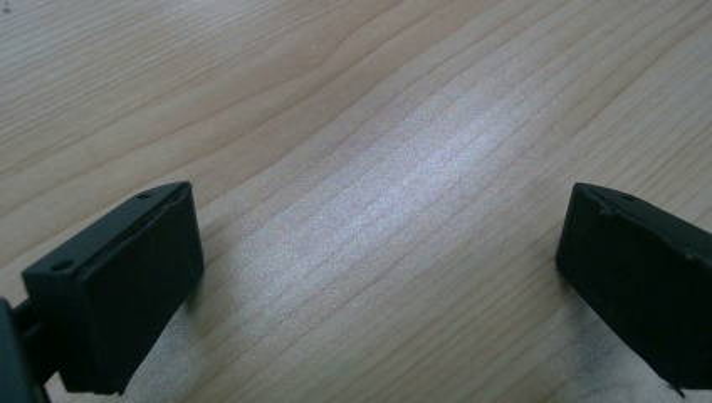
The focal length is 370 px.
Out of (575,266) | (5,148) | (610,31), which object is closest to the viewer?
(575,266)

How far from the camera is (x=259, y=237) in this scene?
0.10 meters

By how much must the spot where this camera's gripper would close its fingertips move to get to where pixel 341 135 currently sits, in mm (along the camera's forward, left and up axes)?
(4, 9, 16)

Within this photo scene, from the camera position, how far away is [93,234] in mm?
61

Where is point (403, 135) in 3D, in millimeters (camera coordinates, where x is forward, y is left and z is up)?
(112, -15, 20)

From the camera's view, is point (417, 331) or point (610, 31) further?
point (610, 31)

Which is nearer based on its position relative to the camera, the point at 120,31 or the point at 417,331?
the point at 417,331

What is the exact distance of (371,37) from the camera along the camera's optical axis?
0.13 meters

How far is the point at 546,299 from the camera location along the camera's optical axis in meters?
0.09

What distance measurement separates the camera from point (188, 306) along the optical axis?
0.09 m

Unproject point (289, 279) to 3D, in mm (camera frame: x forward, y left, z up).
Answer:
(95, 17, -20)

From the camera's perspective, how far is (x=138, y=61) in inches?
4.79

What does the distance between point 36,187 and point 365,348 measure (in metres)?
0.10

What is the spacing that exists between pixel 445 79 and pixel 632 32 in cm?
7.3

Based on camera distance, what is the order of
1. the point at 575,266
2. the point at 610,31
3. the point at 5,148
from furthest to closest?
the point at 610,31, the point at 5,148, the point at 575,266

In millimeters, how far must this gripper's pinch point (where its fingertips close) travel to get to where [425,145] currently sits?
21

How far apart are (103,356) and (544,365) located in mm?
92

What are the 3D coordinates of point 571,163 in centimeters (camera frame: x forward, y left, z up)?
(10.9, -6.5, 1.1)

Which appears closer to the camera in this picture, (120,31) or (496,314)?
(496,314)

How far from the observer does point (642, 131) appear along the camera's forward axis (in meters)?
0.11

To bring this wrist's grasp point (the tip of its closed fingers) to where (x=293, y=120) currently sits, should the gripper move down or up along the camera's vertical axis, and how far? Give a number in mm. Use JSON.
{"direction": "up", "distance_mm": 21}

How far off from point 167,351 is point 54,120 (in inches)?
3.23

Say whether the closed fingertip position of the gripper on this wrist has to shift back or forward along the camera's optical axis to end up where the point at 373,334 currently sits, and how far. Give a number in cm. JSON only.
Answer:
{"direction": "back", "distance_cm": 1.8}

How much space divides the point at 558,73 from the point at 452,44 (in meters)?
0.04

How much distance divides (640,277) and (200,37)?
0.14 m

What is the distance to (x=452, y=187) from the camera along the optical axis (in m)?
0.10

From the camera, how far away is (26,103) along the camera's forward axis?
0.376 ft
